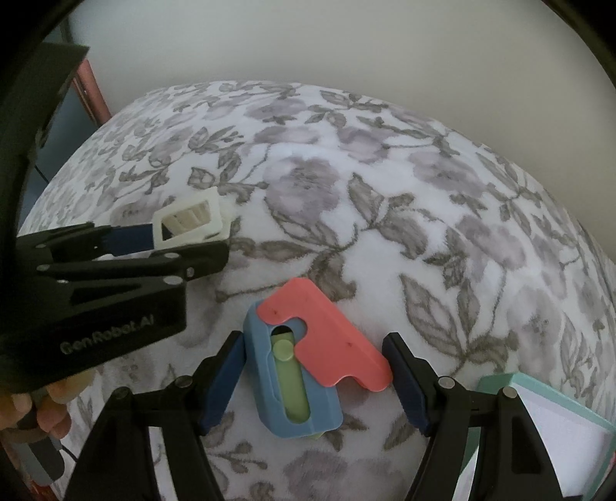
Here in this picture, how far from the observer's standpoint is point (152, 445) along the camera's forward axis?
0.10m

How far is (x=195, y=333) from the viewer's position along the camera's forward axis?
128mm

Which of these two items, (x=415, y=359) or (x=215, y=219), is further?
(x=215, y=219)

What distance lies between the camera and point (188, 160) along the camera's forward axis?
0.671ft

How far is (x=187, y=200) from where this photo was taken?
13.3cm

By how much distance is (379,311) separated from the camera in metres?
0.13

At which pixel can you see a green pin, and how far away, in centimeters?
(287, 370), 10.0 centimeters

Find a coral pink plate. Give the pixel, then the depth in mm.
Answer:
(327, 332), 102 mm

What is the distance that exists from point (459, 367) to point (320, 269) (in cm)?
10.4

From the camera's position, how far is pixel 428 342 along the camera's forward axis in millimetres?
119

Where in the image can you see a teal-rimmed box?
[539, 389]

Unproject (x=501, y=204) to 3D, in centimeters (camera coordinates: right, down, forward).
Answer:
(17.3, -6.1, 15.9)

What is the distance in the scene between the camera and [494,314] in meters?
0.12

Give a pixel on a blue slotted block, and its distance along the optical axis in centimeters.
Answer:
(266, 397), 9.3 centimeters

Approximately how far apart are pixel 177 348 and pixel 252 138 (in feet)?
0.67

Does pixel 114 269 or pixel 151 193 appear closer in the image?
pixel 114 269

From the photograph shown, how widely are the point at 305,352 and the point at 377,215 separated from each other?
0.10m

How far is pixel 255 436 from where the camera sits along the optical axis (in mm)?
102

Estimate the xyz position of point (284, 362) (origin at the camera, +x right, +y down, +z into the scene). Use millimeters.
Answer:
(-12, 41, 102)

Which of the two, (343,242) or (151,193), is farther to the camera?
(151,193)

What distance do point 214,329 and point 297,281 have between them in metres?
0.06
